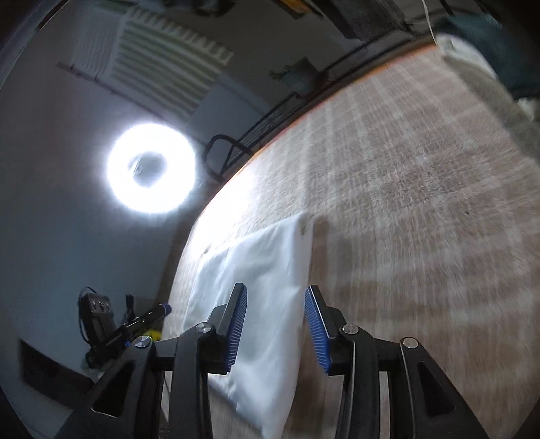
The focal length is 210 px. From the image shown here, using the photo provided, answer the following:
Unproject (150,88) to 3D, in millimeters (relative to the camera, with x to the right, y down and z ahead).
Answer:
(-542, -636, 657)

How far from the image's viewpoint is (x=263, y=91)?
44.07 inches

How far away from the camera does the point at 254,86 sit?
3.597ft

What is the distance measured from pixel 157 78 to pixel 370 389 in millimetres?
1043

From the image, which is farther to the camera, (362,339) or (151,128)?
(151,128)

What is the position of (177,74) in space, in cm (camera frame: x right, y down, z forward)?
(-38.3, -64.1, 61.3)

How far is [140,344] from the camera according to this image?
0.198 feet

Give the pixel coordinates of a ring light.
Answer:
(152, 169)

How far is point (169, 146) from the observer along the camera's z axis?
0.534 meters

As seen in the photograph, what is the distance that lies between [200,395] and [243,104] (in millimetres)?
1477

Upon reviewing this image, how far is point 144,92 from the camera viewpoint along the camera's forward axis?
66.8 centimetres

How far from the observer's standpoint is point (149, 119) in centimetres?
80.0

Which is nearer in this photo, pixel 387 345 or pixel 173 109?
pixel 387 345

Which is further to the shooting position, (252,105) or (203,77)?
(252,105)

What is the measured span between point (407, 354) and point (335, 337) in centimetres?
3.0

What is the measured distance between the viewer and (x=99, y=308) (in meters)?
0.249

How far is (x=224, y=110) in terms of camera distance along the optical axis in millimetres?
1252

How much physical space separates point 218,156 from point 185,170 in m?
0.543
